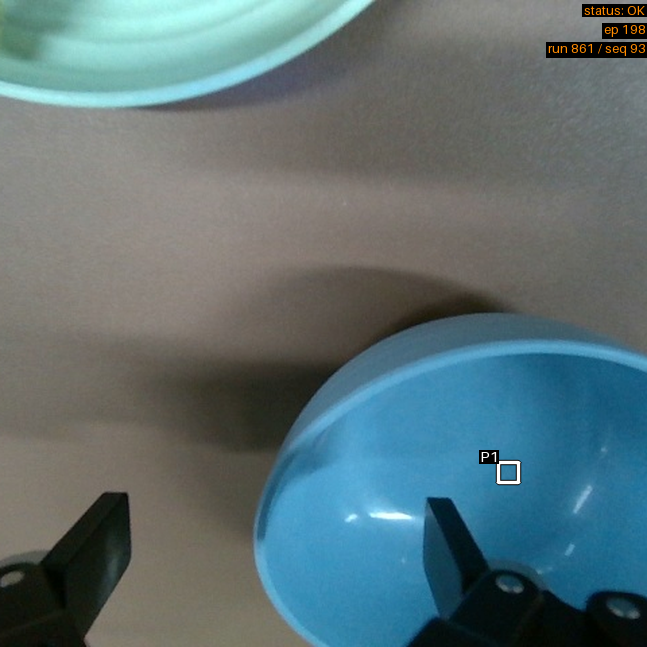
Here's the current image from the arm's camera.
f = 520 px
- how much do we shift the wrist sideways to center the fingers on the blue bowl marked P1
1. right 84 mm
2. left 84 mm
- 1. right 84 mm
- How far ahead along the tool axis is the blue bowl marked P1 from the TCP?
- 29 mm
